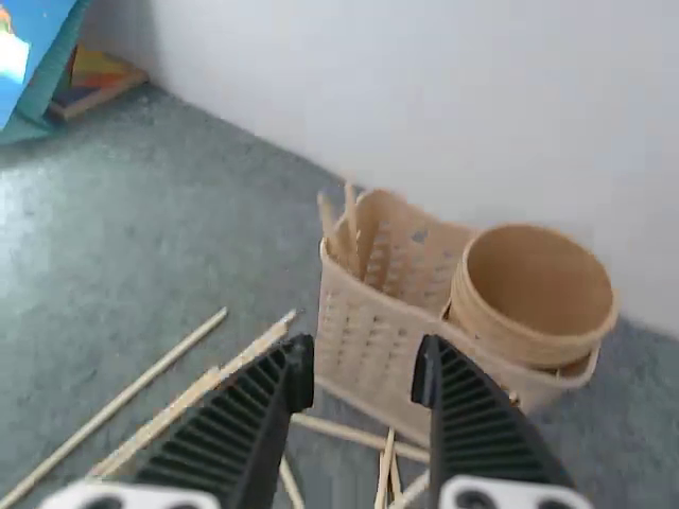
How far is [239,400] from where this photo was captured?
3.95 inches

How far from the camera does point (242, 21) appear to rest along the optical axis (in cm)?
45.5

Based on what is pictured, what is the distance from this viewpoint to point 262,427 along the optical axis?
9.2 cm

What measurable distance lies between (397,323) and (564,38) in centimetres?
23.2

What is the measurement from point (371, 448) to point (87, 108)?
472mm

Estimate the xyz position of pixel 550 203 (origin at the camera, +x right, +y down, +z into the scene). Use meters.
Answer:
(0.176, -0.046, 0.422)

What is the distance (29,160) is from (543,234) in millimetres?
486

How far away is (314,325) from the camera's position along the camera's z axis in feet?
1.328

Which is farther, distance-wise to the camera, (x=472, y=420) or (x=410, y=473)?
(x=410, y=473)

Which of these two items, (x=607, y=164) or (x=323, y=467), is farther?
(x=607, y=164)

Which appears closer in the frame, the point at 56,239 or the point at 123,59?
the point at 56,239

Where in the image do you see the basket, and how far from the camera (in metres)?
(371, 319), 0.267 metres

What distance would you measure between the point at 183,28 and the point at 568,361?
0.479 m

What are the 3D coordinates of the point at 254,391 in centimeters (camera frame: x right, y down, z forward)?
(-2.1, 2.9, 10.3)

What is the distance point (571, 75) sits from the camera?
0.342 metres

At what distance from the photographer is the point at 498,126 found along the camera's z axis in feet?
1.305

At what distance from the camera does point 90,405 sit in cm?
34.3

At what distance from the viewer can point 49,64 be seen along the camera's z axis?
1.422 feet
